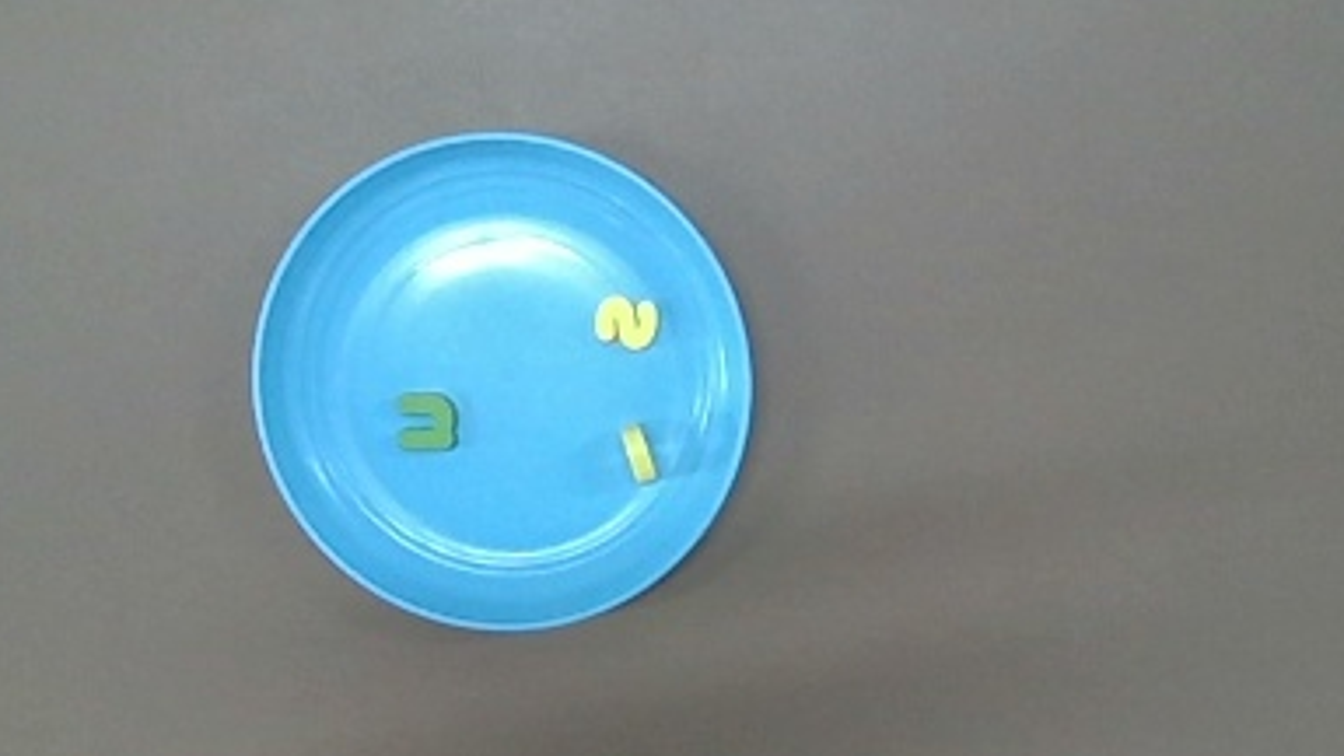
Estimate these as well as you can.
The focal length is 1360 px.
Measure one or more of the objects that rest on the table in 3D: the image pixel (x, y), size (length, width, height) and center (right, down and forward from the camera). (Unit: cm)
1. blue plate: [502, 379], [19.2, 19.2, 2.0], [-6.8, 0.3, 54.9] cm

